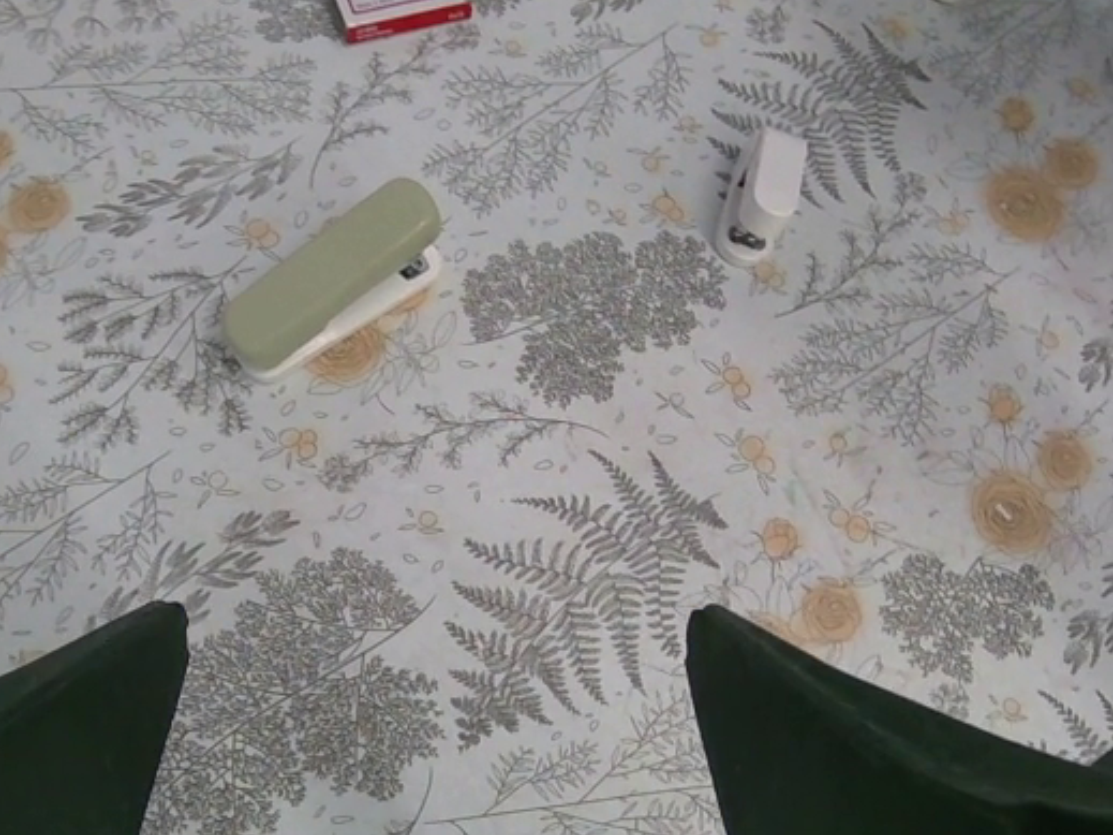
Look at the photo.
how long is the stapler at (x=372, y=258)
(in cm)
10.4 cm
I'd like to know which is nearer the camera: the red-and-white box or the stapler at (x=372, y=258).
the stapler
